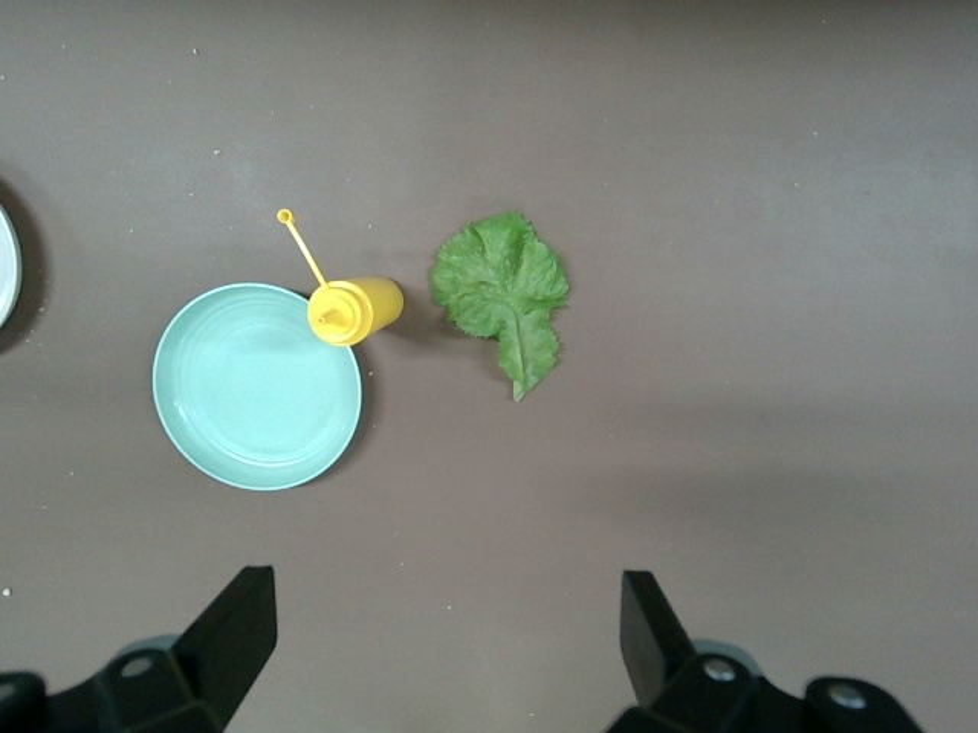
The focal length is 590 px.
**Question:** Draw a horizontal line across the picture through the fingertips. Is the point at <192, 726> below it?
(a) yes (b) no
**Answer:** (a) yes

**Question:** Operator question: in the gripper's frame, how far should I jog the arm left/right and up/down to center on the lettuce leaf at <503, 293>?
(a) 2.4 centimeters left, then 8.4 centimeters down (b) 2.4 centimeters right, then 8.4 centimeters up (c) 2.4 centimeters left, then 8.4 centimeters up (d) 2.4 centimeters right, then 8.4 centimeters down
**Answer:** (b) 2.4 centimeters right, then 8.4 centimeters up

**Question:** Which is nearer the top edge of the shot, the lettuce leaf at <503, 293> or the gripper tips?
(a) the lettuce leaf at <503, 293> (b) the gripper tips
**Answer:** (a) the lettuce leaf at <503, 293>

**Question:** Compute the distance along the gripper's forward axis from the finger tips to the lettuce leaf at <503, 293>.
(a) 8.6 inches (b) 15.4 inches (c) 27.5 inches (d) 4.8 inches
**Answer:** (b) 15.4 inches

